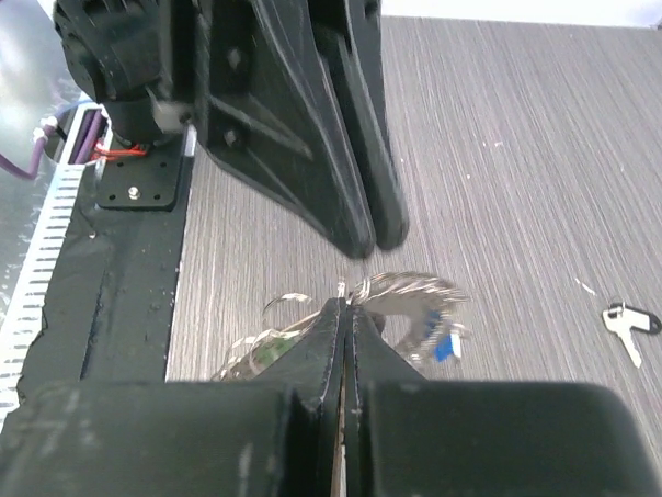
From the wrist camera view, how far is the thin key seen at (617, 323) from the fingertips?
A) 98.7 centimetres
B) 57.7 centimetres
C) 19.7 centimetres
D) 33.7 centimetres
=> D) 33.7 centimetres
